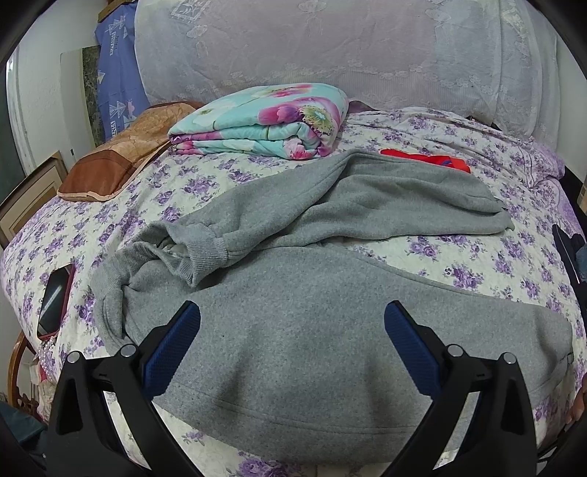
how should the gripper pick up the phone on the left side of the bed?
Grip gently by its long edges, avoid pressing the screen.

Along the optical axis, what's the offset from the point at (238, 211) to the folded floral blanket near (264, 121)? Roughly is fine.
The folded floral blanket near (264, 121) is farther by 18 centimetres.

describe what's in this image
A grey long-sleeved garment lies partly spread on a bed with a purple floral sheet, with a folded blanket, a brown pillow and a phone around it and two black gripper fingers in the foreground.

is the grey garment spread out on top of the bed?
Yes, it's laid out across the bedsheet.

Estimate how far the point at (346, 134) lies from the brown pillow near (121, 154) in the physical scene. Roughly is fine.
Approximately 64 centimetres.

If you measured from the camera, how much farther would the point at (346, 134) be than the brown pillow near (121, 154)? Roughly is fine.
The gap is 17 centimetres.

Determine the distance from the point at (212, 188) to the point at (430, 96). Roughly is fine.
Close to 77 centimetres.

